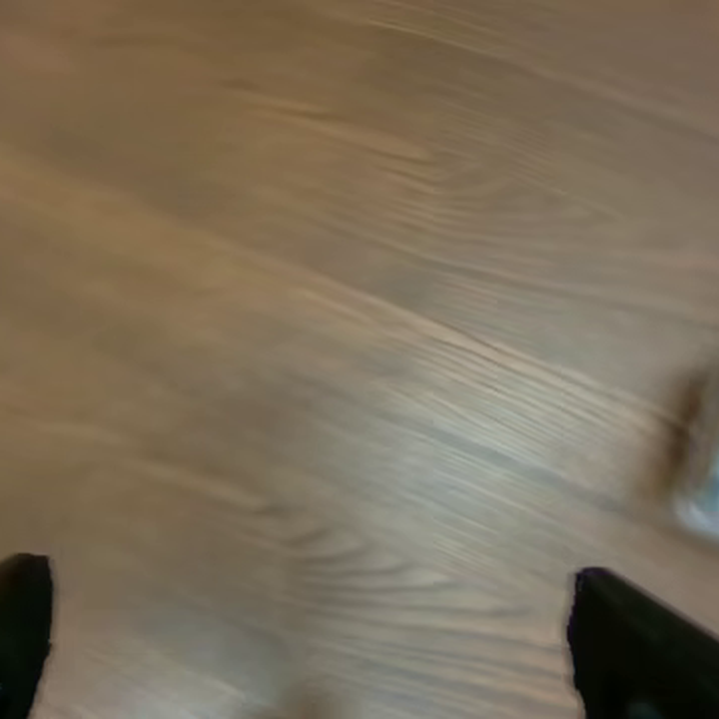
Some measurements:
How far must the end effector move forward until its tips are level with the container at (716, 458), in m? 0.260
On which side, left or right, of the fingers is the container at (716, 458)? right
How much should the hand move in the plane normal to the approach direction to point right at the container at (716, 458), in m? 0.251 right / 0.156 down
